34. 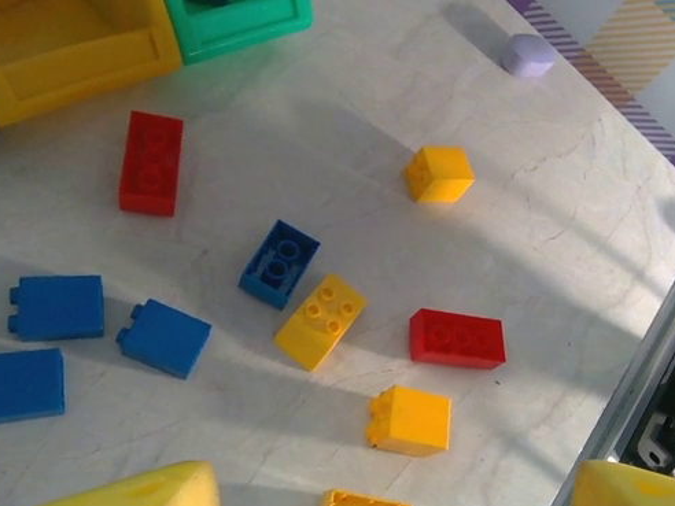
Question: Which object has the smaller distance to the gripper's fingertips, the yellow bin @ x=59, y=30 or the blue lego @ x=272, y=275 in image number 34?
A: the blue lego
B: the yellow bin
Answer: A

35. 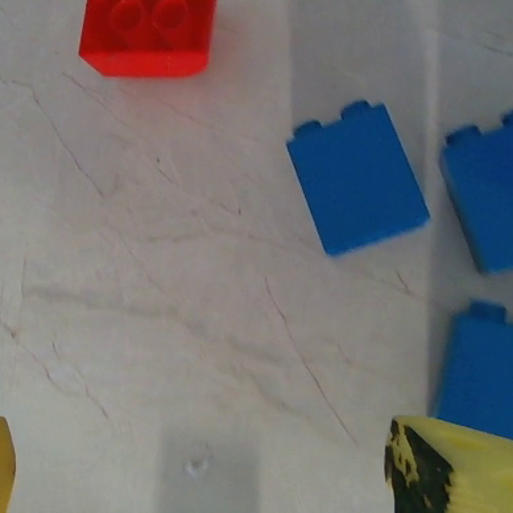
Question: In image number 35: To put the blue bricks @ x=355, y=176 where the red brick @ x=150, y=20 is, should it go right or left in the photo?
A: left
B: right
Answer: A

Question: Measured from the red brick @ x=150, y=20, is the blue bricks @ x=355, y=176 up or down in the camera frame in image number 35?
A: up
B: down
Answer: B

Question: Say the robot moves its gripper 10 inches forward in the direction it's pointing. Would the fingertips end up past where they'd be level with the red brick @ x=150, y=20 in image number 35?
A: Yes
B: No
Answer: A

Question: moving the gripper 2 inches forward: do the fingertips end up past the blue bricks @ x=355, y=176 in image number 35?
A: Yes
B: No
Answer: B

